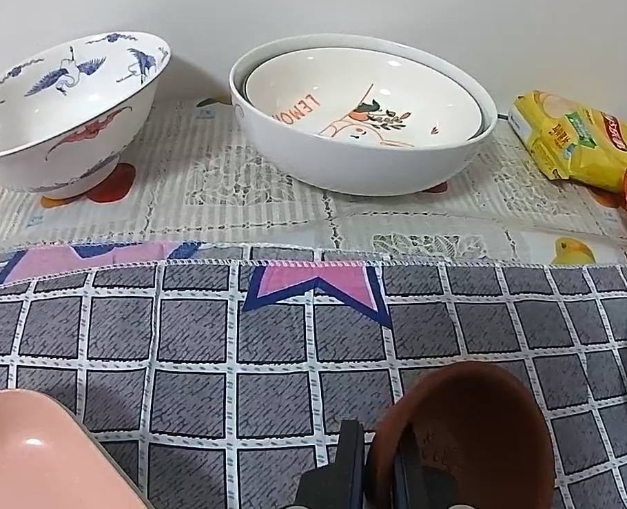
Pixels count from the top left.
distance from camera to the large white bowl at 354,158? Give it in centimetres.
24.0 centimetres
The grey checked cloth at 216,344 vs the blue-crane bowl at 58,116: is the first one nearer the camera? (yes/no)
yes
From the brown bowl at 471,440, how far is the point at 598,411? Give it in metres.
0.146 metres
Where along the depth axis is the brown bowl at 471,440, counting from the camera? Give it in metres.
0.123 metres
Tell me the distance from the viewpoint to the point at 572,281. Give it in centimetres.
26.2 centimetres
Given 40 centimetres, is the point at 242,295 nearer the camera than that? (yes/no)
yes
